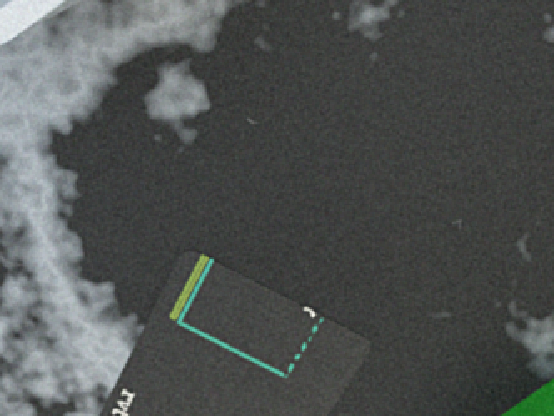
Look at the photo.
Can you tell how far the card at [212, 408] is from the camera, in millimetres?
179 mm
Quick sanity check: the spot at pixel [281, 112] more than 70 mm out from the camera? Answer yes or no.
Yes
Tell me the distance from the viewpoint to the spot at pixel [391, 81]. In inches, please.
6.1 in
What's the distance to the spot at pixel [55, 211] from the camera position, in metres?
0.167 m
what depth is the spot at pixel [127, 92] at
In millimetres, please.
159 mm
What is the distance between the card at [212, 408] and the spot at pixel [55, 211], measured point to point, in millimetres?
66 mm
